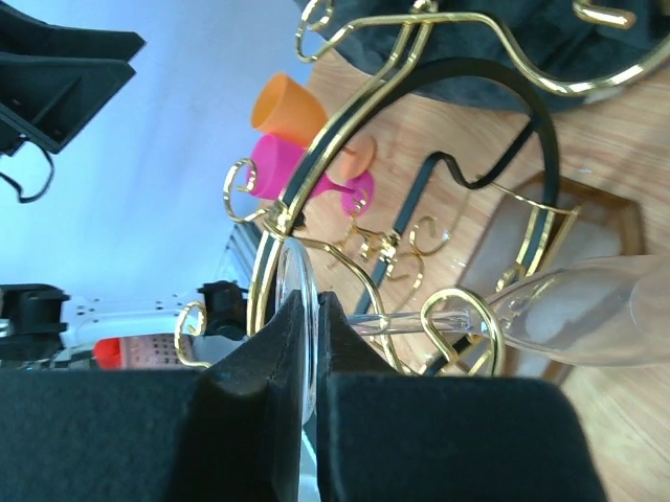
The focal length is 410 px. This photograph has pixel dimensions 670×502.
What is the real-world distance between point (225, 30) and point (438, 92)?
1.725ft

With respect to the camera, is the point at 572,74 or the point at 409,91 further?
the point at 572,74

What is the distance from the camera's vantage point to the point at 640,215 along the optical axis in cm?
32.9

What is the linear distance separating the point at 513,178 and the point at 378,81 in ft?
0.889

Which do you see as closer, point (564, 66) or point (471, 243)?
point (564, 66)

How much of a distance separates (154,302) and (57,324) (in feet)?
0.422

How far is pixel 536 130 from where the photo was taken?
30.3 centimetres

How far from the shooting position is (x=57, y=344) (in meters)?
0.548

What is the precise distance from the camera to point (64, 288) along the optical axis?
856 millimetres

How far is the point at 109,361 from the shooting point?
99.0 centimetres

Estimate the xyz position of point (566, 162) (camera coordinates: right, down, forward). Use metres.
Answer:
(0.224, -0.082, 0.384)

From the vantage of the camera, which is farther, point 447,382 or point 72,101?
point 72,101

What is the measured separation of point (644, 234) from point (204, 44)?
0.736 metres

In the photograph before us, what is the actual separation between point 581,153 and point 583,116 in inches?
1.39

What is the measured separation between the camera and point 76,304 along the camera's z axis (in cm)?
57.9

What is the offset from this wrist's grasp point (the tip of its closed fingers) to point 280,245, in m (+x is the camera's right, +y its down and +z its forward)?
(-0.020, -0.021, 0.062)

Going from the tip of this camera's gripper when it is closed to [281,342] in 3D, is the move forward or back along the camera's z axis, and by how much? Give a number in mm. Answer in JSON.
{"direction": "back", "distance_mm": 54}

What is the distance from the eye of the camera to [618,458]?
1.044 ft

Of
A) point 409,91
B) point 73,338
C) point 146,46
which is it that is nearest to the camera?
point 409,91

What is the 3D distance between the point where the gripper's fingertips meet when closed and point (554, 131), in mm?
256

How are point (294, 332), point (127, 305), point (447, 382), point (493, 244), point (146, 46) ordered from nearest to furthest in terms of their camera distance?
point (447, 382) < point (294, 332) < point (493, 244) < point (127, 305) < point (146, 46)

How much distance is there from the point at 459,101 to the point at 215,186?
2.053 ft

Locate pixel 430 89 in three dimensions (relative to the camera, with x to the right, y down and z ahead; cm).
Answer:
(9.5, -15.3, 39.1)

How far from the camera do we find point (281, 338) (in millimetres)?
98

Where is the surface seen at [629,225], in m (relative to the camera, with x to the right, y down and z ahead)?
(0.242, -0.019, 0.327)

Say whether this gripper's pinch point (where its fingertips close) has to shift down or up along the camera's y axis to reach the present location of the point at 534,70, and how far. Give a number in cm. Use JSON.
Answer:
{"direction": "up", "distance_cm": 8.5}

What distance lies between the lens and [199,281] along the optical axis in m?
1.006
